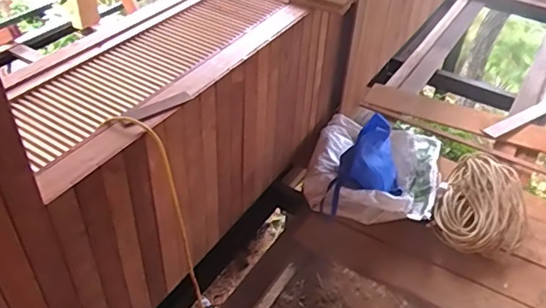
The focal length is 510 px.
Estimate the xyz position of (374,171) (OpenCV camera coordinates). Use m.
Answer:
(0.352, 0.062, 1.764)

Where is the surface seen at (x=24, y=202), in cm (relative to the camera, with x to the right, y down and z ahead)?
(-46.6, 9.1, 95.1)

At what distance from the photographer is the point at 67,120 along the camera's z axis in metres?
1.720

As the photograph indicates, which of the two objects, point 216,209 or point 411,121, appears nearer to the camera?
point 216,209

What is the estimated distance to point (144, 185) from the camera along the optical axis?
121.2 centimetres

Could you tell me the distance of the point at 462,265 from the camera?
1.666 metres

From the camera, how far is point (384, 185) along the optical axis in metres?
1.803

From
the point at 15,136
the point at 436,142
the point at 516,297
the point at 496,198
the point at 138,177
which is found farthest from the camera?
the point at 436,142

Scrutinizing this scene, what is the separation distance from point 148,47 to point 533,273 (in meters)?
1.589

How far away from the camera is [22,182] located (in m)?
0.930

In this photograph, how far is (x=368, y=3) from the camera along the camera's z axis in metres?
2.027

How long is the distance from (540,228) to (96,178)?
1.530 m

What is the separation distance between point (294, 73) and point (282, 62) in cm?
11.9

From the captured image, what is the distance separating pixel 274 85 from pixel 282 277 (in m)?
1.380

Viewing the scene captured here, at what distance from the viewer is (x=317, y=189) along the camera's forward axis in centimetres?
185.7

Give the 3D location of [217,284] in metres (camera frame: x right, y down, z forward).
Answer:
(-0.289, 0.677, 2.636)

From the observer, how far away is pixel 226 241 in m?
1.940

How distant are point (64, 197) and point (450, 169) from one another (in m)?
1.473

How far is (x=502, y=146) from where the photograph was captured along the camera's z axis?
7.211ft

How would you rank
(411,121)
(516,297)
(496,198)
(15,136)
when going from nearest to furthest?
(15,136)
(516,297)
(496,198)
(411,121)

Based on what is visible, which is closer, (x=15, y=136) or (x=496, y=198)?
(x=15, y=136)

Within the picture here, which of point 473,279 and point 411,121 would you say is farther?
point 411,121

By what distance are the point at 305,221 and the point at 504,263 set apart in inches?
26.70
